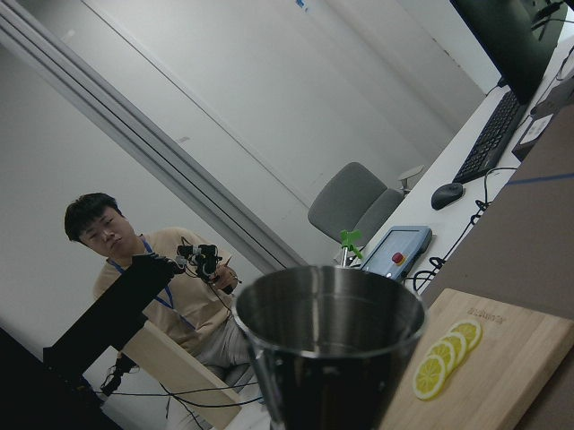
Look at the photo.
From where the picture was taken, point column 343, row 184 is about 7 feet away.
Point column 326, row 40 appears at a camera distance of 9 feet.
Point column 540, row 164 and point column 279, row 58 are 7 feet apart.
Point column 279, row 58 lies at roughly 9 feet from the camera.
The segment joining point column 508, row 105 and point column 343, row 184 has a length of 3 feet.
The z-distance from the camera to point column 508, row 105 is 4 feet.
